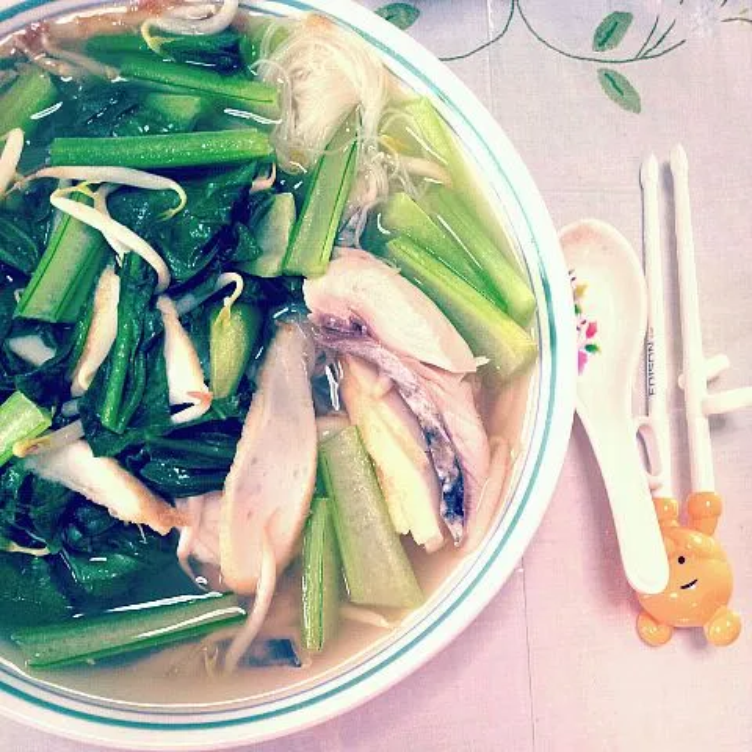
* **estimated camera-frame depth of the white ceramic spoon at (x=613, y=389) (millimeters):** 464
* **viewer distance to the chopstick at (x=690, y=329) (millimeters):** 474
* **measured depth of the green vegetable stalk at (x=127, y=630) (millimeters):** 432
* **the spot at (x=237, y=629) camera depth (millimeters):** 440
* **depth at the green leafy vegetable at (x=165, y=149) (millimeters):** 426
